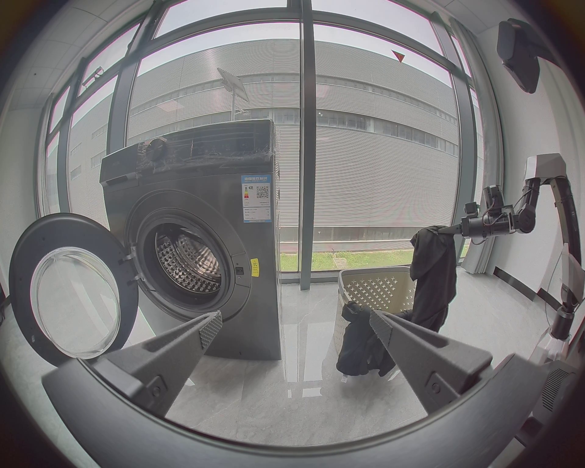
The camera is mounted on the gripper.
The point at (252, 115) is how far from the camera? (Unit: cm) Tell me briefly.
The point at (252, 115) sits 82.0 centimeters from the camera.
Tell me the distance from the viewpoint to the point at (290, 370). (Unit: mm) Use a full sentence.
Along the camera's viewing axis, the point at (290, 370) is 522 millimeters out.
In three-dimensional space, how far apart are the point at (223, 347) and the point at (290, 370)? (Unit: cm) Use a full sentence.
A straight line from the point at (223, 347) to the point at (290, 370) would be 28.7 centimeters long.
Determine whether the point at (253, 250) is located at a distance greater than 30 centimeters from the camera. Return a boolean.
true
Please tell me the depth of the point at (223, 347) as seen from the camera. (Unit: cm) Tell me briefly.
The point at (223, 347) is at a depth of 51.3 centimeters.
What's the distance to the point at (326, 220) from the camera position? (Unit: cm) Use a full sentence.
The point at (326, 220) lies at roughly 104.9 centimeters from the camera.
